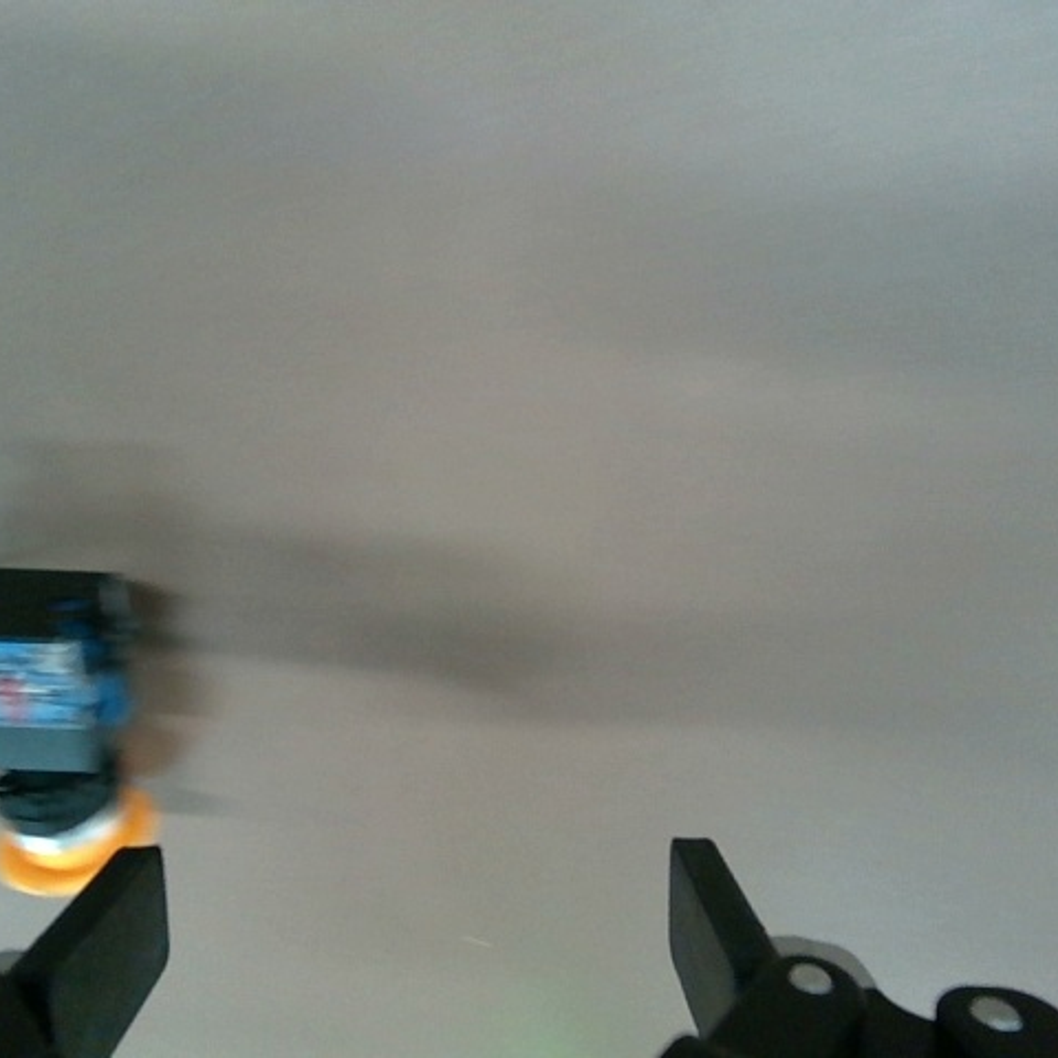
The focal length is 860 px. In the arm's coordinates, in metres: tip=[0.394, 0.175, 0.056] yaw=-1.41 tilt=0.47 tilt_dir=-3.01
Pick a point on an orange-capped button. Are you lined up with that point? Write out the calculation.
Orange-capped button: at (29, 717)
Spot straight below the gripper: (437, 651)
Error right in the image ≈ -0.091 m
Error up in the image ≈ 0.006 m (measured in the arm's xy plane; from this camera angle, the point appears below the landing spot)
Image right, in the arm's axes = (cos(yaw), sin(yaw)) = (cos(-1.41), sin(-1.41)) = (0.160, -0.987)
Image up, in the arm's axes = (-sin(yaw), cos(yaw)) = (0.987, 0.160)
Move = error right · image right + error up · image up = -0.091 · (0.160, -0.987) + 0.006 · (0.987, 0.160) = (-0.009, 0.091) m
New position = tip + move = (0.394, 0.175) + (-0.009, 0.091) = (0.385, 0.266) m
Length of the move = √((-0.009)² + 0.091²) = 0.091 m
Lined up (within 0.02 m)? 0.091 ≥ 0.02, so no
